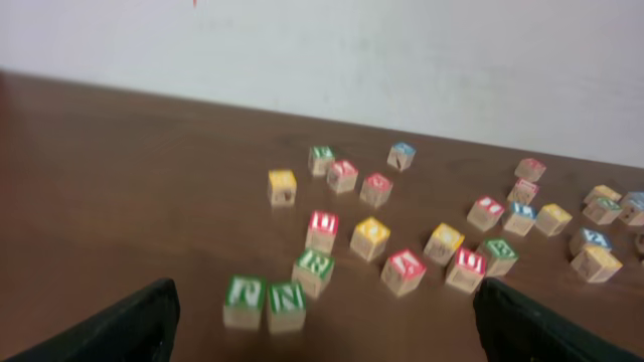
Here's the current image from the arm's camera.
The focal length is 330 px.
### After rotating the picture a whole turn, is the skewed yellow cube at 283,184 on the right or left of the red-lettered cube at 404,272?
left

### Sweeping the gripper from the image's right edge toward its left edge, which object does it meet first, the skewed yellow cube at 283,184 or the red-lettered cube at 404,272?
the red-lettered cube

